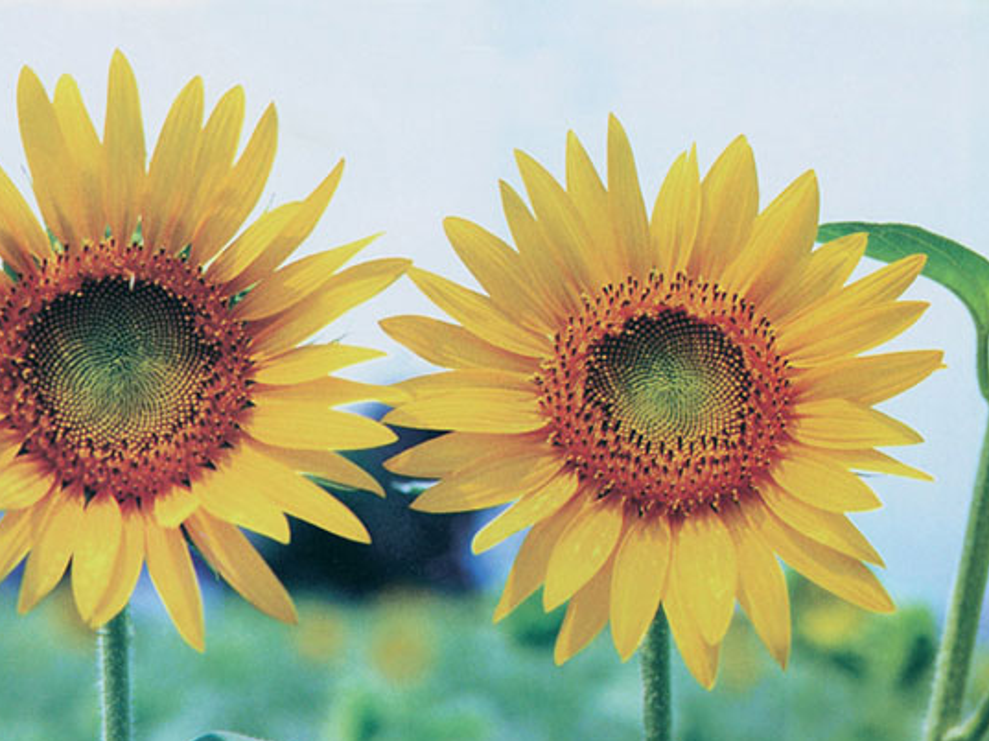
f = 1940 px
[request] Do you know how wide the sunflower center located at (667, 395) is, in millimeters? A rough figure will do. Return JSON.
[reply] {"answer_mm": 97}
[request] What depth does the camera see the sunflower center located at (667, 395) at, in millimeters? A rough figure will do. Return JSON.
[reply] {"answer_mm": 766}
